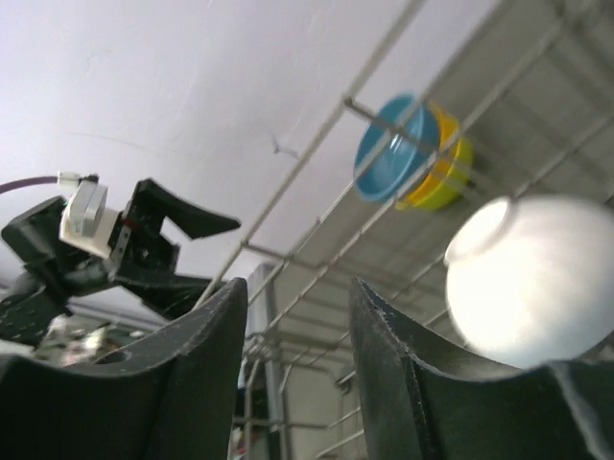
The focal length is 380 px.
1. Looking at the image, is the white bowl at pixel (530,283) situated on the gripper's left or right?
right
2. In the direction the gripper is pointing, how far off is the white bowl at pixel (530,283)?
about 27 mm
